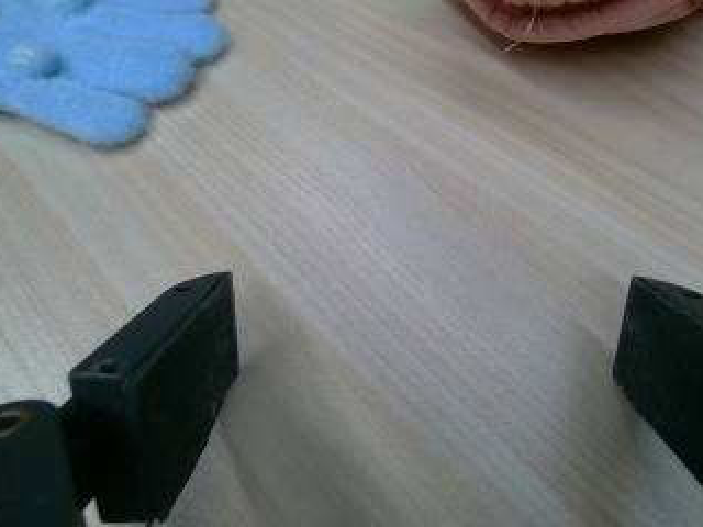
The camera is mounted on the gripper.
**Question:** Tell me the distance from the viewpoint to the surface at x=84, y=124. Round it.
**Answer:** 5 inches

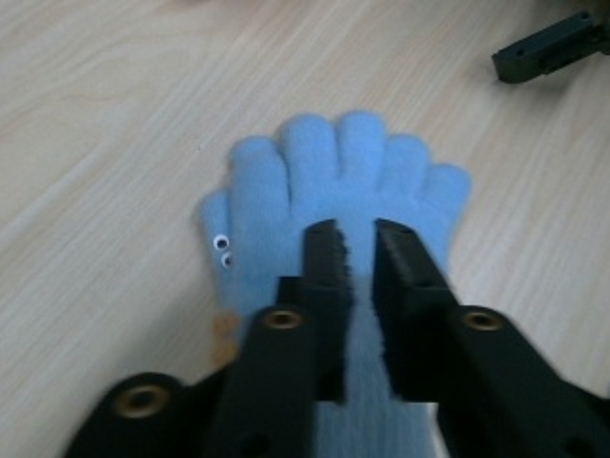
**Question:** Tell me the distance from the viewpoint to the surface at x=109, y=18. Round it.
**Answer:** 7 inches

